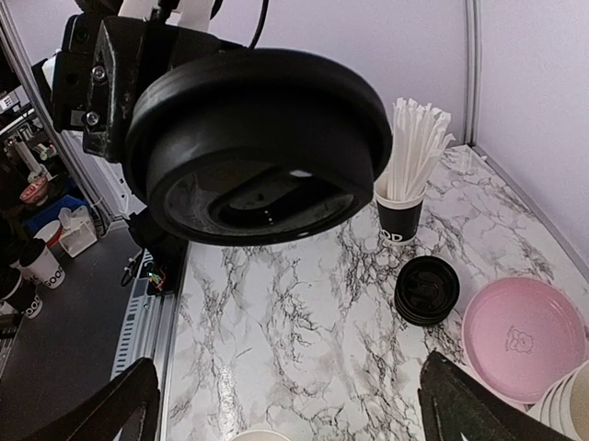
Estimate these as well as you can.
- Euclidean distance the glossy black dome lid @ (258, 147) to the point at (435, 297) (cm): 41
- the point at (351, 425) depth beyond the glossy black dome lid @ (258, 147) (cm): 26
- 3D dist the point at (351, 425) to the point at (194, 125) (cm): 39
